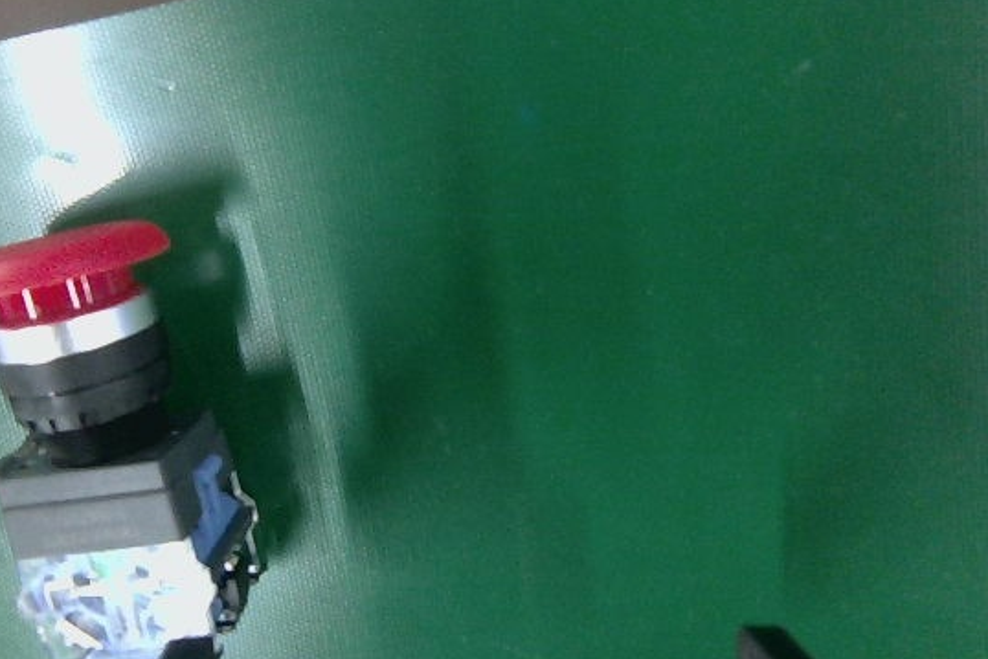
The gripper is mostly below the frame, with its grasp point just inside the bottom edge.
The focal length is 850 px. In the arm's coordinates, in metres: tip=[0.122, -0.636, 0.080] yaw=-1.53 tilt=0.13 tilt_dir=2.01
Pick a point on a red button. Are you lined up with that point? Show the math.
Red button: at (50, 278)
Where the gripper would land: (473, 621)
Gap right in the picture ≈ -0.065 m
Gap up in the picture ≈ 0.073 m
Picture right, in the arm's axes = (cos(yaw), sin(yaw)) = (cos(-1.53), sin(-1.53)) = (0.041, -0.999)
Picture up, in the arm's axes = (-sin(yaw), cos(yaw)) = (0.999, 0.041)
Move = gap right × picture right + gap up × picture up = -0.065 × (0.041, -0.999) + 0.073 × (0.999, 0.041) = (0.070, 0.068) m
Goal = tip + move = (0.122, -0.636) + (0.070, 0.068) = (0.192, -0.568) m
Length of the move = √(0.070² + 0.068²) = 0.098 m
Lined up (within 0.02 m)? 0.098 ≥ 0.02, so no
